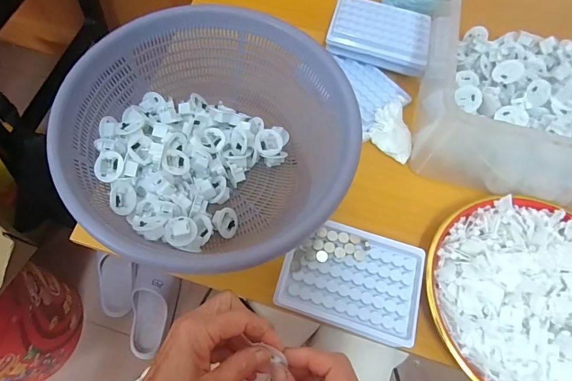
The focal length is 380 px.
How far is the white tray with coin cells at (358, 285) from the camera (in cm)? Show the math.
Edge pixels: (283, 260), (419, 302)
Real size ~ 14.3 cm
Apparent size = sqrt((419 - 283)**2 + (302 - 260)**2) = 142 px
Depth = focal length * real size / apparent size = 380 * 14.3 / 142 = 38.3 cm
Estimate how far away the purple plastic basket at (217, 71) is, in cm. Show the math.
Edge pixels: (46, 139), (362, 139)
Real size ~ 34.3 cm
Apparent size = 362 - 46 = 316 px
Depth = focal length * real size / apparent size = 380 * 34.3 / 316 = 41.2 cm
